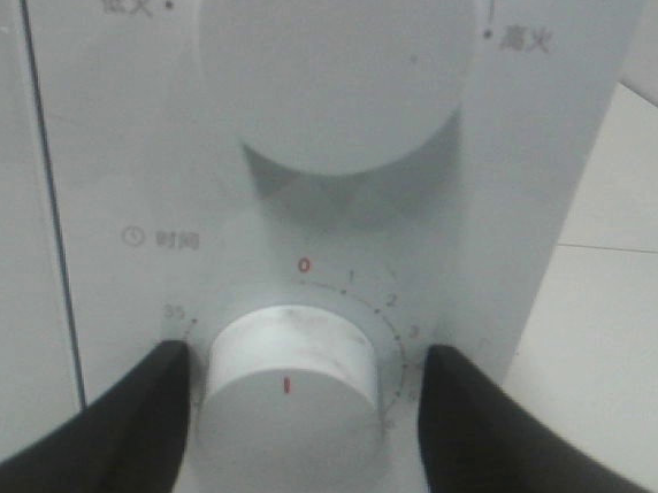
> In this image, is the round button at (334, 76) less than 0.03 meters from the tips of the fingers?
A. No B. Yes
A
